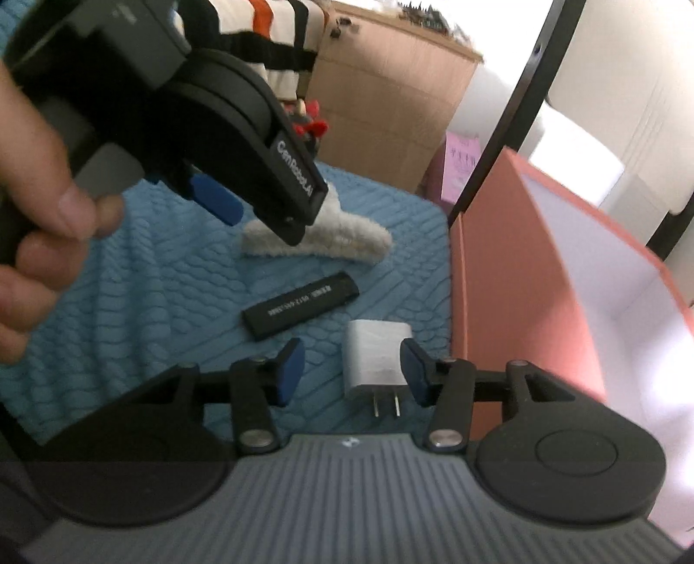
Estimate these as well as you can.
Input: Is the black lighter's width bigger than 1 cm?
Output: yes
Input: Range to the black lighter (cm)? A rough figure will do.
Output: 21 cm
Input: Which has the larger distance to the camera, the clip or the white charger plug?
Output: the clip
